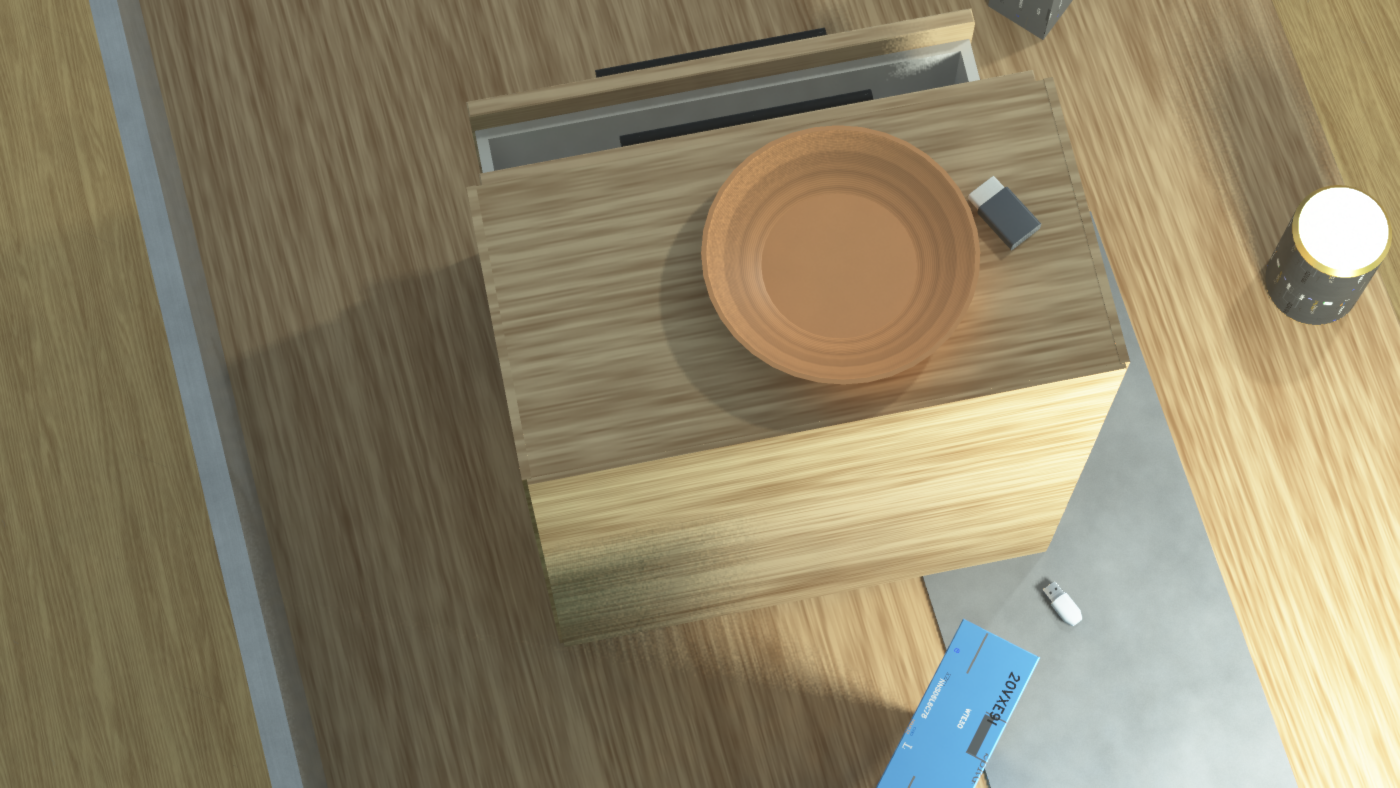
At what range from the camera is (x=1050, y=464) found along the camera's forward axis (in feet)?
5.82

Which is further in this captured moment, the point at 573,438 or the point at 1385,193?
the point at 1385,193

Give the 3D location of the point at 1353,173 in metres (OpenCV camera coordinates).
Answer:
(0.710, -0.240, 2.879)

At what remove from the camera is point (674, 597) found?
1903mm

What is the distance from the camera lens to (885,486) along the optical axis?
5.720 feet

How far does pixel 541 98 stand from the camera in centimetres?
182.5

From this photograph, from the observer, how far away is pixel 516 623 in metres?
1.98

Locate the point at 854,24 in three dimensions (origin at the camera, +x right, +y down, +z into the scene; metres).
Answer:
(0.125, -0.299, 2.145)

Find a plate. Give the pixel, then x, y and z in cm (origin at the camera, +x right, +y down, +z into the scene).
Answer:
[840,254], at (8.6, -8.6, 162.8)

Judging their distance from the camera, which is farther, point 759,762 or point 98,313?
point 98,313

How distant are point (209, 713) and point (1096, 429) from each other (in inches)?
49.93

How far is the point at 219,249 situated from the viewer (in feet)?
6.84

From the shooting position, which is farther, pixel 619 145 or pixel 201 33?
pixel 201 33

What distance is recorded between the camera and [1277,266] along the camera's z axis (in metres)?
2.02

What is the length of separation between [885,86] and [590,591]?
1.367 ft

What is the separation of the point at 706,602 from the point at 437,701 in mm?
215

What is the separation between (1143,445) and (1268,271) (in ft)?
0.56

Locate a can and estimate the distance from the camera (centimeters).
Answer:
(1328, 254), 195.9 centimeters

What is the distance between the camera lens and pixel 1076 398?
64.75 inches
